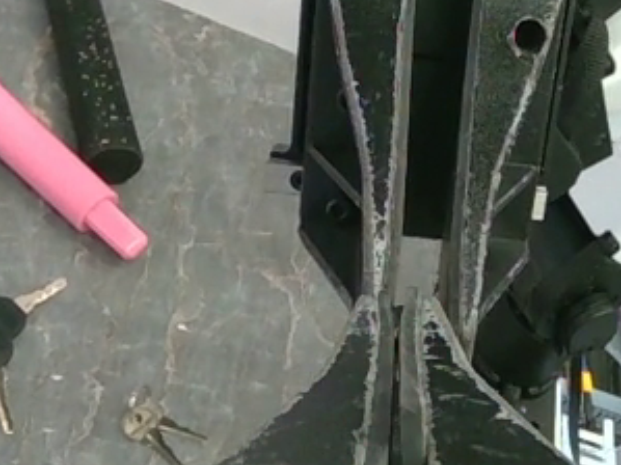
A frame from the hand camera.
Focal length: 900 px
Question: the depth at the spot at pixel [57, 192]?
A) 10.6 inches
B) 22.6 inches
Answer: B) 22.6 inches

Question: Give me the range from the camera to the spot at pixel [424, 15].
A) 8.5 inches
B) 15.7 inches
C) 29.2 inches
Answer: A) 8.5 inches

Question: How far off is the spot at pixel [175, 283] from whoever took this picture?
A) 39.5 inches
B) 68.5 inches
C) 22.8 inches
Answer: C) 22.8 inches

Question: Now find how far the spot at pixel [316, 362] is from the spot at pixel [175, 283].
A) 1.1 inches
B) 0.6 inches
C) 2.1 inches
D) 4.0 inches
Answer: D) 4.0 inches

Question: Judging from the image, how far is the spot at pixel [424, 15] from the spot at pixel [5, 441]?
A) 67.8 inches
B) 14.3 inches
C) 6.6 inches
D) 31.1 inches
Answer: B) 14.3 inches

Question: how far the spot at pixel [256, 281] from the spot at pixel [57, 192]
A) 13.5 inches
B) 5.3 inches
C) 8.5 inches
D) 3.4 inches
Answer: B) 5.3 inches

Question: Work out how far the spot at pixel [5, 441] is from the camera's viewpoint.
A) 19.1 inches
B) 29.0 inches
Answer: A) 19.1 inches

